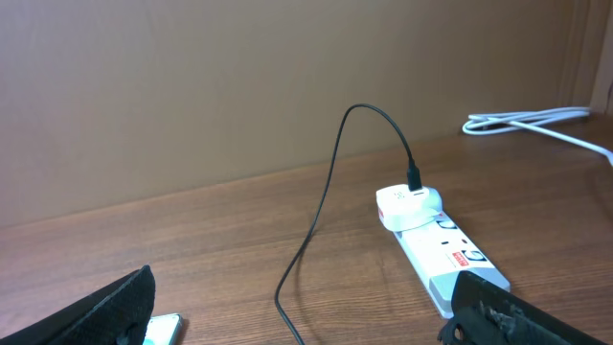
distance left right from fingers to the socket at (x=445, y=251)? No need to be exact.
About 6in right.
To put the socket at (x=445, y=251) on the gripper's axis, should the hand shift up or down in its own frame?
You'd move down.
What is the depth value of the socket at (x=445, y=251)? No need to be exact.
Its depth is about 12in.
